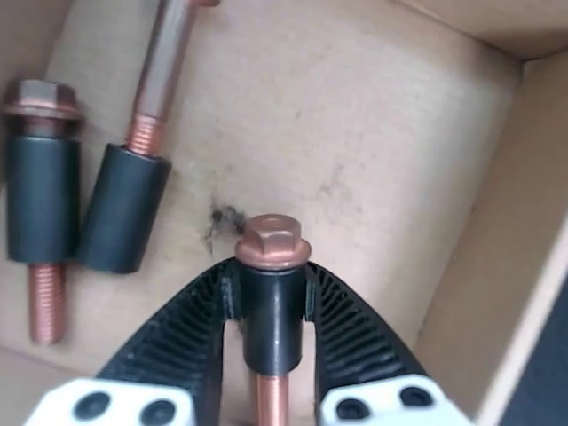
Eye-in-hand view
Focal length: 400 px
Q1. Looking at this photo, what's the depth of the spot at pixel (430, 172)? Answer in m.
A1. 0.142 meters

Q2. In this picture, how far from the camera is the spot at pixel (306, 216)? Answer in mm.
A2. 140 millimeters

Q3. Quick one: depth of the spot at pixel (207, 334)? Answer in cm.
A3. 9.7 centimeters

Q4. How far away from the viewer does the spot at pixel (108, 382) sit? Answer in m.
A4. 0.079 meters

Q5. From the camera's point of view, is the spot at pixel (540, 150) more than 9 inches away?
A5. No

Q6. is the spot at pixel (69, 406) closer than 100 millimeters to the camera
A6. Yes

